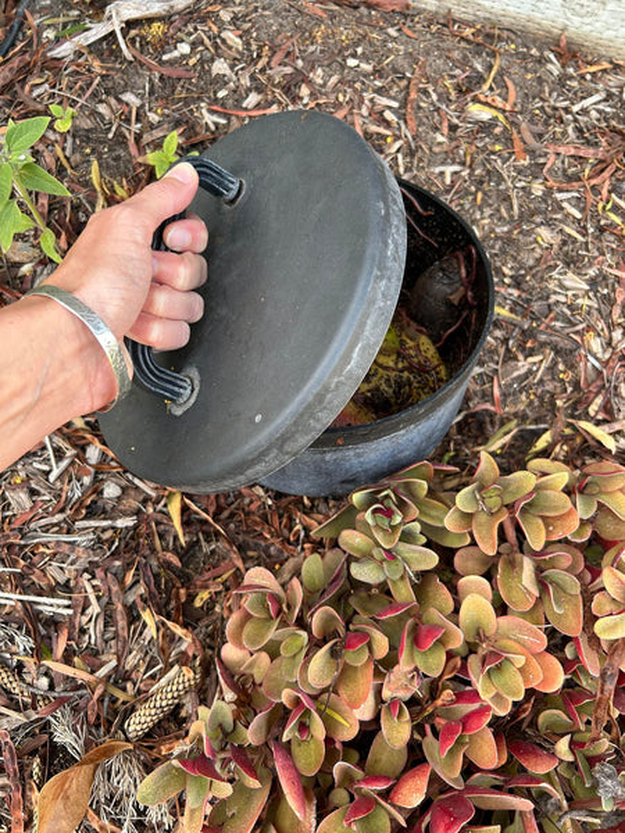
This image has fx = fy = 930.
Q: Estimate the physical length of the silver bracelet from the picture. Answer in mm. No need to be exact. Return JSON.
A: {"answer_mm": 78}
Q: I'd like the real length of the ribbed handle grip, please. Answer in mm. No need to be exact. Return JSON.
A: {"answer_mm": 152}
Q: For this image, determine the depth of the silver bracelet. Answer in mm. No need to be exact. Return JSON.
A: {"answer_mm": 569}
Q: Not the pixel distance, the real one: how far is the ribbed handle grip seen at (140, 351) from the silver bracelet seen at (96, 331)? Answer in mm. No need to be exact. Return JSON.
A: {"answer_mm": 31}
